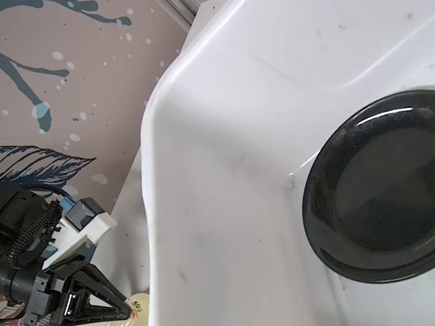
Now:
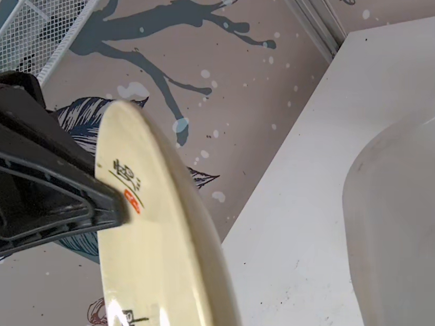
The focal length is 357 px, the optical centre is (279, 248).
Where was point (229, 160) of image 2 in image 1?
[104, 141]
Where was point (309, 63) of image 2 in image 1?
[171, 37]
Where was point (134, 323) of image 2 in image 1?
moved
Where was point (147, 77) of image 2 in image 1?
out of view
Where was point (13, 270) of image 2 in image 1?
out of view
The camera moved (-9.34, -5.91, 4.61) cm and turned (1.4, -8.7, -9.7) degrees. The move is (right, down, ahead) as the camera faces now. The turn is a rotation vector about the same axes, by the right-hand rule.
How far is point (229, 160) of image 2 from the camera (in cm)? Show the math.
In image 1: (104, 141)
Lens distortion: small, but non-square pixels can throw off triangulation
Depth by eye ≈ 64.7 cm
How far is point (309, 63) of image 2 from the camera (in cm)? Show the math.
In image 1: (171, 37)
Lens distortion: small, but non-square pixels can throw off triangulation
Depth by eye ≈ 67.3 cm
